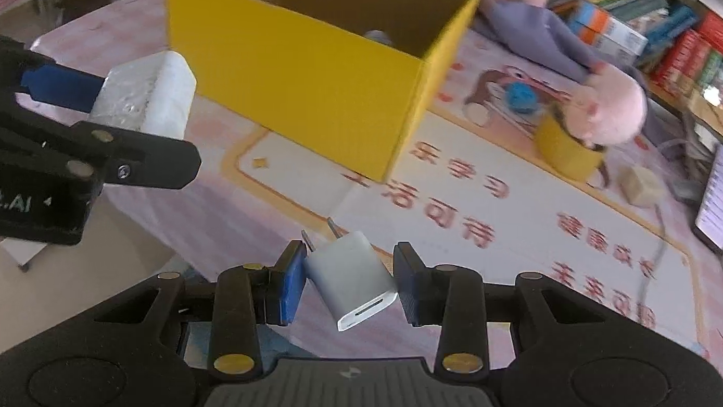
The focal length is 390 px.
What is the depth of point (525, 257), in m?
0.291
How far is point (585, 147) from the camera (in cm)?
35.1
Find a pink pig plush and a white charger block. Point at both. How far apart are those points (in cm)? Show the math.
Pink pig plush: at (605, 111), depth ≈ 32.3 cm
White charger block: at (356, 287), depth ≈ 12.3 cm
Gap across the image ≈ 26.7 cm
Depth gap = 32.3 - 12.3 = 20.0 cm
Distance = sqrt(gap across the image^2 + depth gap^2) = sqrt(26.7^2 + 20.0^2) = 33.4 cm
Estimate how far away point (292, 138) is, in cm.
33.0
